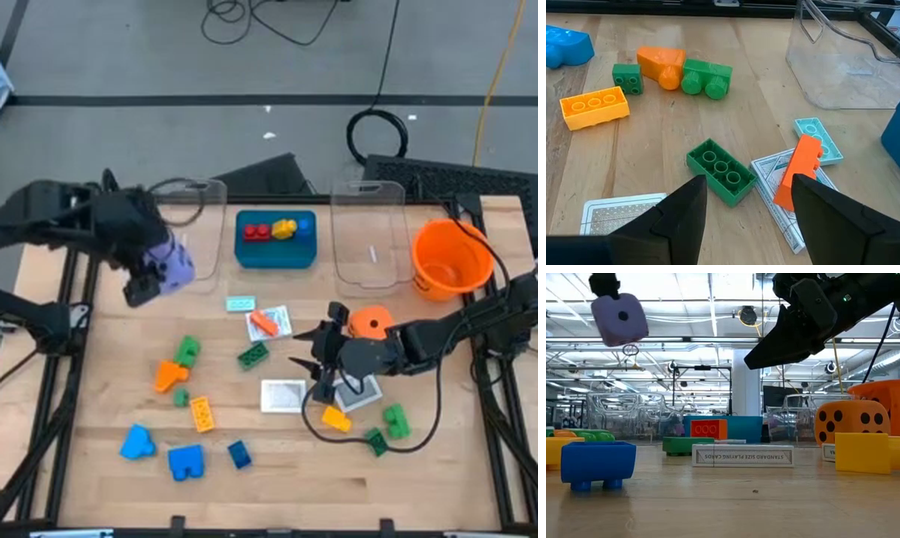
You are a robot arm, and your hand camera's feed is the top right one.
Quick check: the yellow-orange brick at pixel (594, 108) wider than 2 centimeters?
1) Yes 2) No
1
